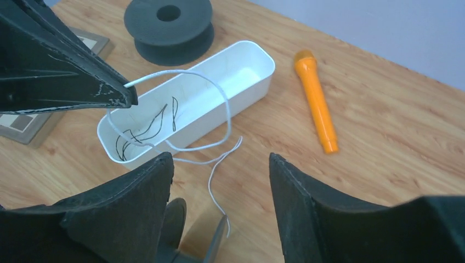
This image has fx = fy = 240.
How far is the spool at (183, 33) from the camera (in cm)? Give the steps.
Physical size: about 19.7 cm
Endpoints: (129, 33), (214, 33)
Size in pixels = 214 - 129 = 85 px
Depth = focal length * physical size / size in pixels = 240 * 19.7 / 85 = 55.6 cm
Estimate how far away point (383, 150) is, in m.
0.46
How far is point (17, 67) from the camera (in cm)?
14.2
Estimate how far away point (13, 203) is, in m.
0.41
